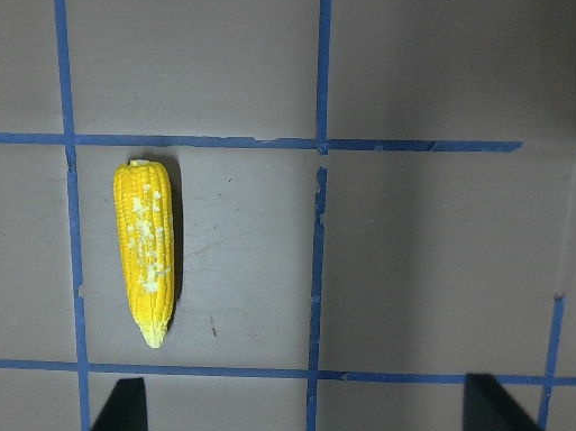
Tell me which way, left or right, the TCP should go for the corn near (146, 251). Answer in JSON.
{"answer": "left"}
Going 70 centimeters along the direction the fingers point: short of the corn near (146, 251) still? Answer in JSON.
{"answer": false}
